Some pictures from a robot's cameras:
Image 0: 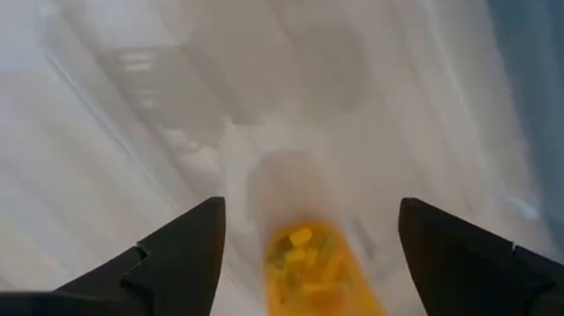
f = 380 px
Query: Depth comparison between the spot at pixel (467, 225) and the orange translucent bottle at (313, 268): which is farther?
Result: orange translucent bottle at (313, 268)
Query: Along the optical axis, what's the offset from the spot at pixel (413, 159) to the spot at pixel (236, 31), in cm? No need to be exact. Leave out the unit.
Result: -3
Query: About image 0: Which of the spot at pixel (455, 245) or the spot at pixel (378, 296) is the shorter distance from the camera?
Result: spot at pixel (455, 245)
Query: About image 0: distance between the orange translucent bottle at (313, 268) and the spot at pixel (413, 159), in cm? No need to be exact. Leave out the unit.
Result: 6
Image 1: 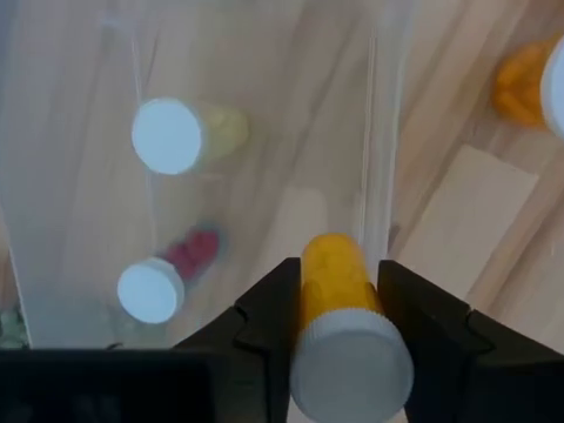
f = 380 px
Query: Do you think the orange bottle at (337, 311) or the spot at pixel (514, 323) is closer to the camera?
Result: orange bottle at (337, 311)
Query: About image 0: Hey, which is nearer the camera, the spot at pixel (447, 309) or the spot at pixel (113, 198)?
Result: spot at pixel (447, 309)
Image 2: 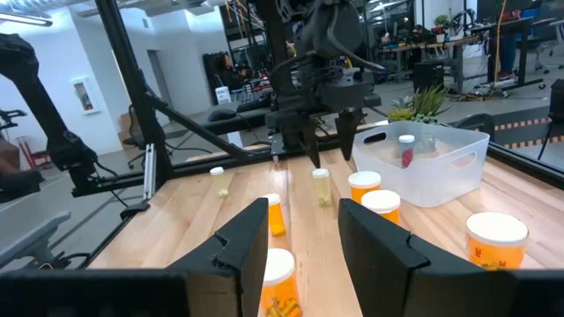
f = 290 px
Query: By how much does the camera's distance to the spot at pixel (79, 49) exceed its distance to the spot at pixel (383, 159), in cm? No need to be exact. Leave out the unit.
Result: 340
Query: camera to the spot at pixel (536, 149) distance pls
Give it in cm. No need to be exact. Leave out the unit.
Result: 206
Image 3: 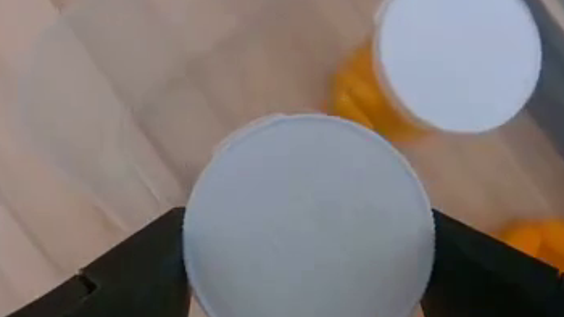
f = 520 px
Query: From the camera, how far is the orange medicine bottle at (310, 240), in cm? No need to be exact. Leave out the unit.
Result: 9
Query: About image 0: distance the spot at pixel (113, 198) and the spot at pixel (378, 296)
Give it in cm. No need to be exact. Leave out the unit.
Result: 13
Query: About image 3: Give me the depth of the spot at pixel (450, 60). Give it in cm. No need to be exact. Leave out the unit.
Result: 14
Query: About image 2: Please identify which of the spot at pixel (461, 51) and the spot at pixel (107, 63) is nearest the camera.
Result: spot at pixel (461, 51)
